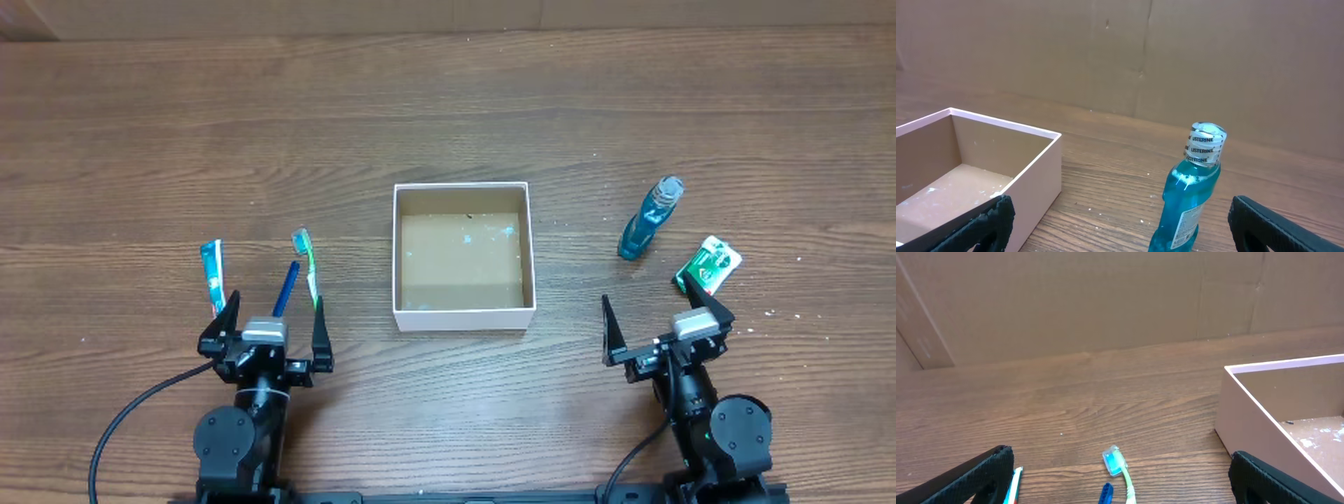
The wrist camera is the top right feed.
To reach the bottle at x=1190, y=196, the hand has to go right.
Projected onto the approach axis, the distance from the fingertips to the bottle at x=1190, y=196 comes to 9 centimeters.
